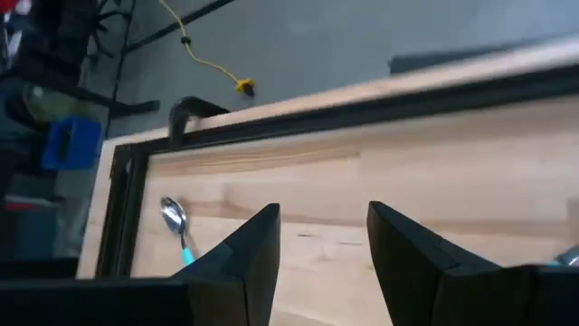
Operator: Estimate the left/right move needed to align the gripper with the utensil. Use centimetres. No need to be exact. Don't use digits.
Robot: left: eighteen centimetres
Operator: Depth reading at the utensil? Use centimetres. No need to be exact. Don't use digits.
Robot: forty-one centimetres
